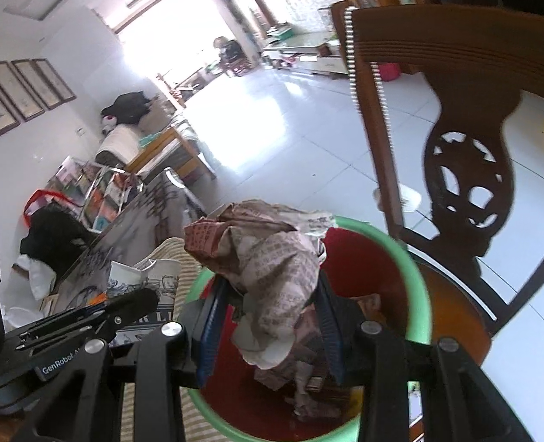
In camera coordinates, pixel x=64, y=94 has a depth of 205.8 cm.
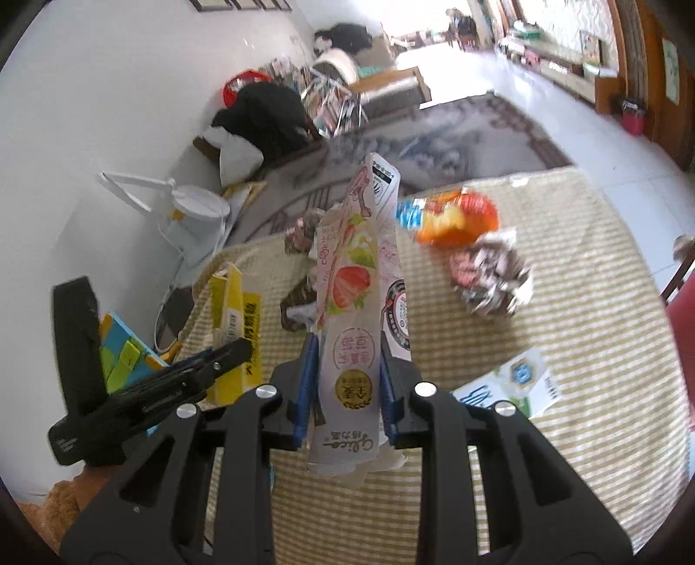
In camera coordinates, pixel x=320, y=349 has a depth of 10.9 cm.
